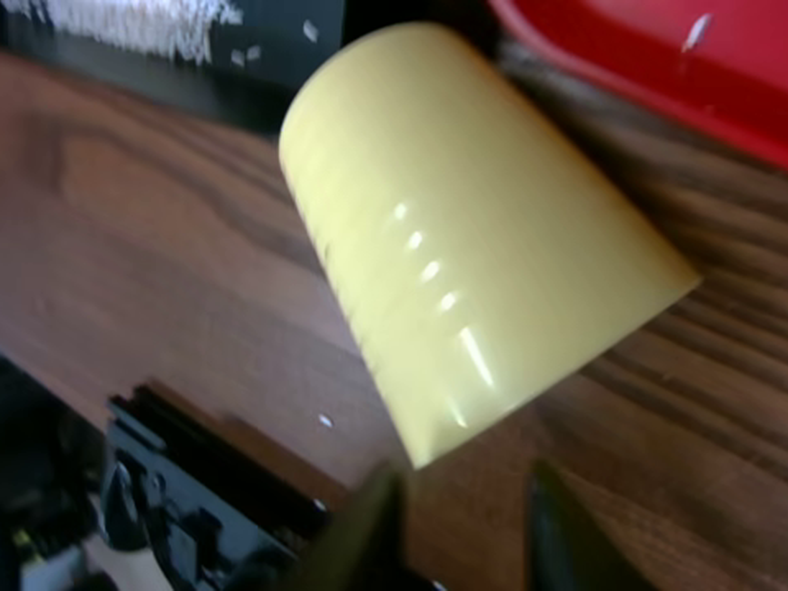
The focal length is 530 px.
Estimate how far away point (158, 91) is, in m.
0.18
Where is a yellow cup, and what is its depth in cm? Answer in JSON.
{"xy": [498, 265], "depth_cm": 9.7}
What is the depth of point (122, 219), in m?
0.25
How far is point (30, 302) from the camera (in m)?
0.32
